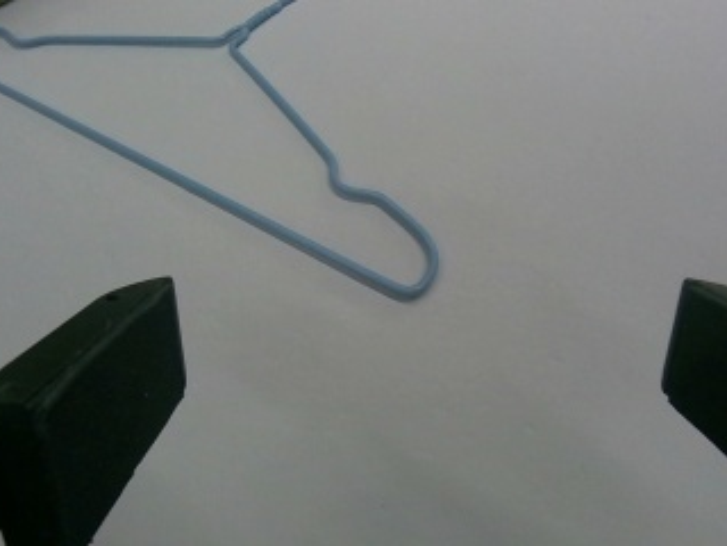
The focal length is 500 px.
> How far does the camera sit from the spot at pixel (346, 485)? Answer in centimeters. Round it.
Along the camera's viewing axis, the spot at pixel (346, 485) is 17 cm out.
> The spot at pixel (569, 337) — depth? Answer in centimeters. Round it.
The estimated depth of the spot at pixel (569, 337) from the camera is 19 cm.
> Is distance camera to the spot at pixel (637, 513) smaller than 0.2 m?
Yes
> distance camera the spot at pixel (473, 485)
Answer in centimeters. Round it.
From where the picture was taken, the spot at pixel (473, 485) is about 17 cm away.
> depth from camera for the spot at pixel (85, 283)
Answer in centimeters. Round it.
Measured from the camera, the spot at pixel (85, 283) is 23 cm away.
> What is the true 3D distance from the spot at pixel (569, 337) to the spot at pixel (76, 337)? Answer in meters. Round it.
distance from the spot at pixel (569, 337) to the spot at pixel (76, 337) is roughly 0.17 m
